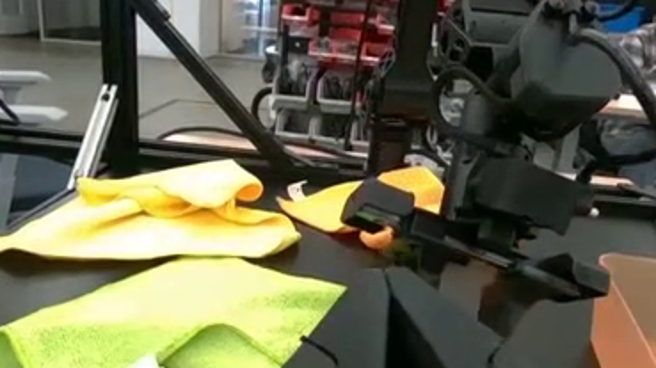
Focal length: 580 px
30 centimeters — is the spot at (x=13, y=296) closer than that to the camera?
1: No
2: Yes
1: No
For the log: distance between the spot at (x=296, y=18) and the spot at (x=116, y=102)?
1: 228.9 centimeters
2: 151.5 centimeters
1: 228.9 centimeters
Which object lies further away from the lens, the spot at (x=296, y=18) or the spot at (x=649, y=299)?
1: the spot at (x=649, y=299)
2: the spot at (x=296, y=18)
2: the spot at (x=296, y=18)
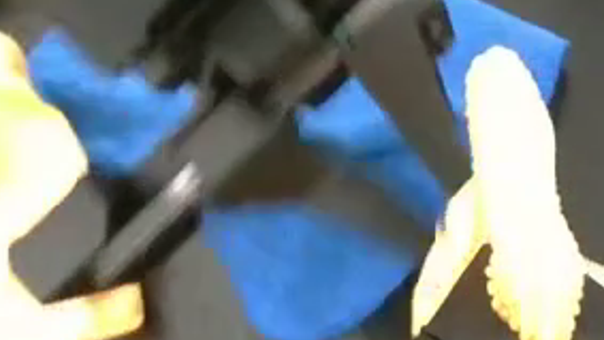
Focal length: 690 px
4 centimeters — is the spot at (x=536, y=180) closer than that to the camera?
1: No
2: Yes
1: No
For the log: distance between the spot at (x=555, y=58) and the spot at (x=242, y=229)?
1: 8.0 centimeters
2: 15.7 centimeters
2: 15.7 centimeters
